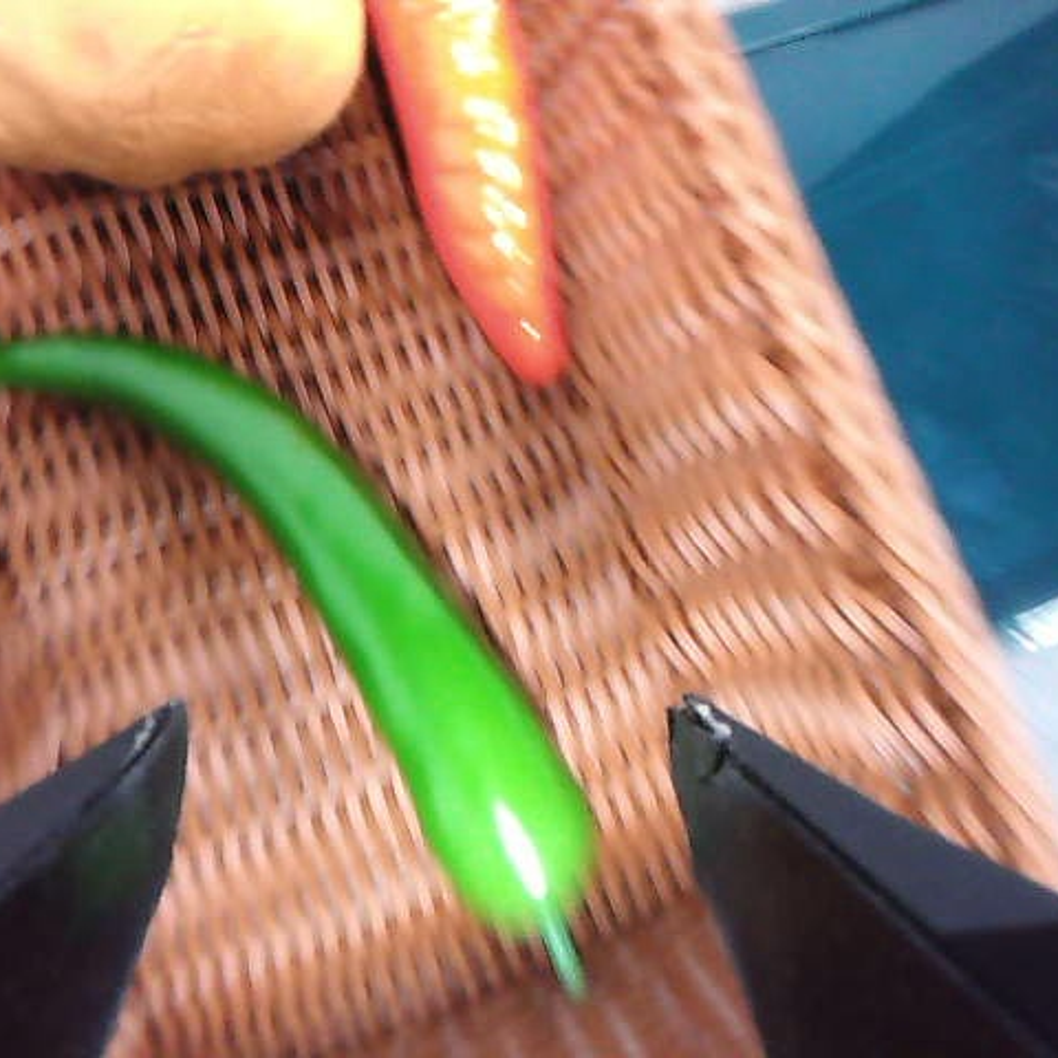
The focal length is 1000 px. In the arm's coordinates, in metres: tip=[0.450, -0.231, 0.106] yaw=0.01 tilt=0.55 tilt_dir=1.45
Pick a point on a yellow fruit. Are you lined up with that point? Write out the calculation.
Yellow fruit: pixel (117, 76)
Going straight down, the gripper lands at: (413, 729)
Error right in the image ~ -0.053 m
Error up in the image ~ 0.115 m
Image right, in the arm's axes = (cos(yaw), sin(yaw)) = (cos(0.01), sin(0.01)) = (1.000, 0.010)
Image up, in the arm's axes = (-sin(yaw), cos(yaw)) = (-0.010, 1.000)
Move = error right * image right + error up * image up = -0.053 * (1.000, 0.010) + 0.115 * (-0.010, 1.000) = (-0.054, 0.114) m
New position = tip + move = (0.450, -0.231) + (-0.054, 0.114) = (0.396, -0.117) m
Length of the move = sqrt((-0.054)**2 + 0.114**2) = 0.126 m
Lined up (within 0.02 m)? 0.126 >= 0.02, so no
